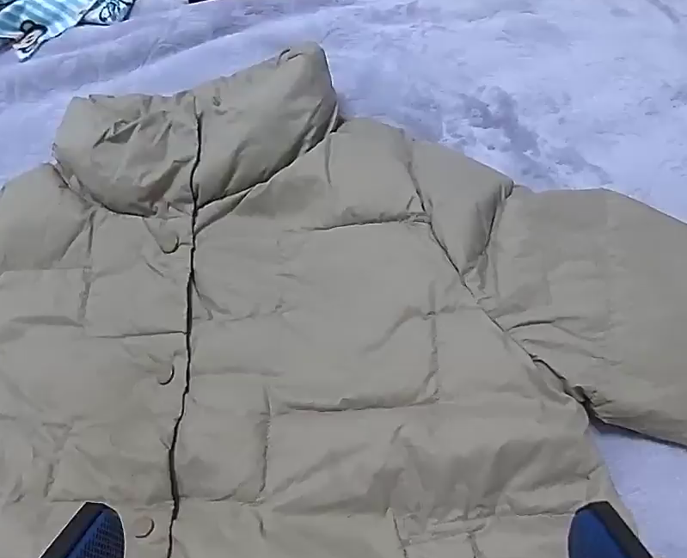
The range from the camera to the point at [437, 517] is 0.249 meters.
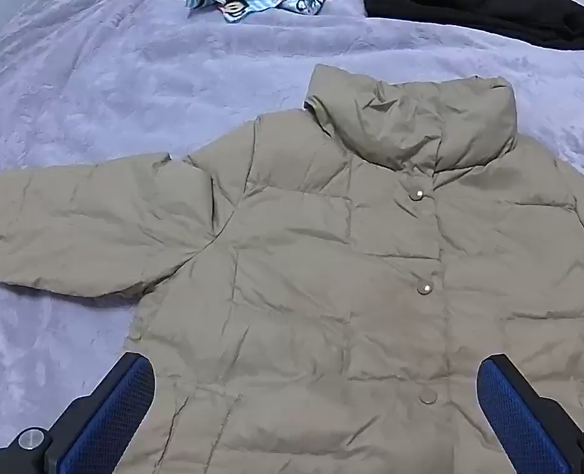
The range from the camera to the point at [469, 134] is 0.357 meters.
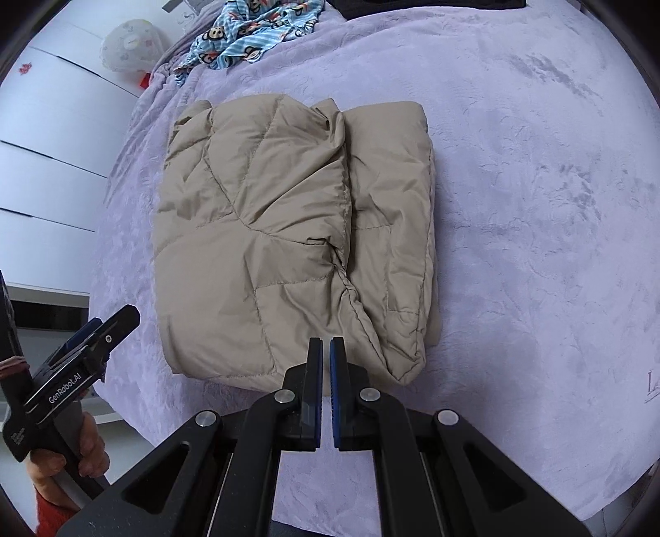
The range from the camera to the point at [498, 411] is 0.165 meters.
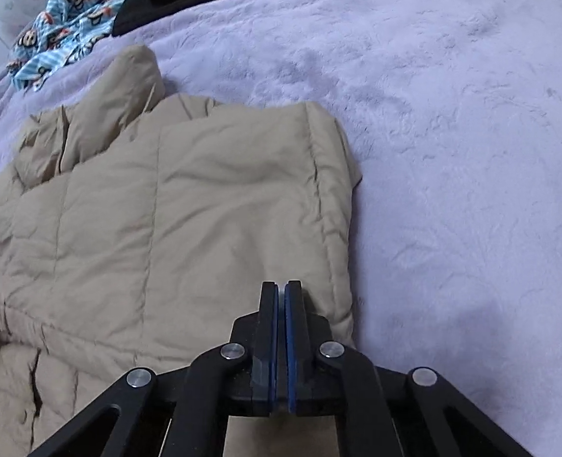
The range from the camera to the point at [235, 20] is 0.306 meters.
